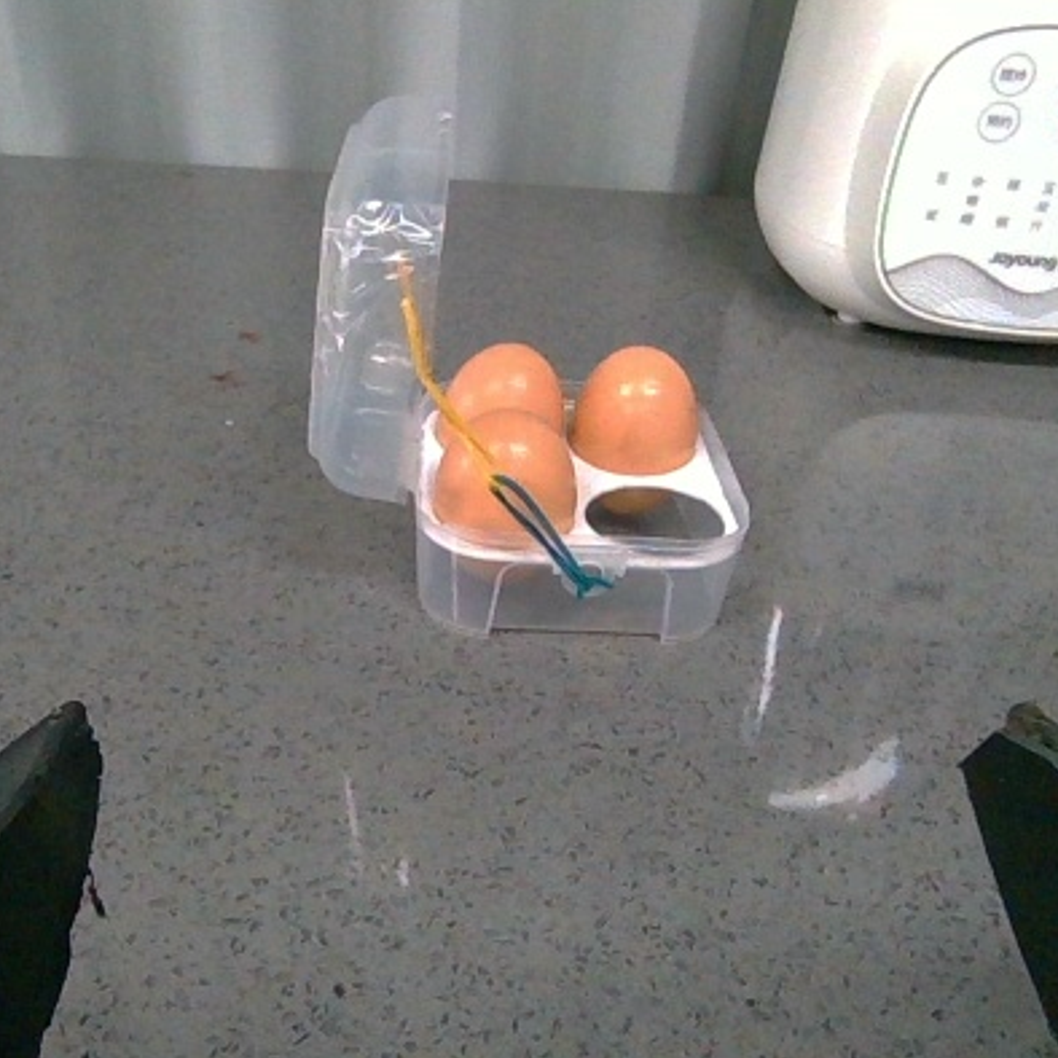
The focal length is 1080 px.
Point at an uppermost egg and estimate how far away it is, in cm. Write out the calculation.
Pixel: (508, 374)
Endpoints: (454, 376), (560, 391)
Apparent size = √((560 − 454)² + (391 − 376)²) = 107 px
True size ≈ 3.5 cm
Depth = focal length × true size ÷ apparent size = 1080 × 3.5 ÷ 107 = 35.3 cm
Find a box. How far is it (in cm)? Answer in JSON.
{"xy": [669, 557], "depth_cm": 31.0}
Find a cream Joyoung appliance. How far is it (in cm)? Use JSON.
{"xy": [1040, 46], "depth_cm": 44.2}
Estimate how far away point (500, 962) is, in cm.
23.5
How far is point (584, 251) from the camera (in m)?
0.645
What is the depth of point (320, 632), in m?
0.326
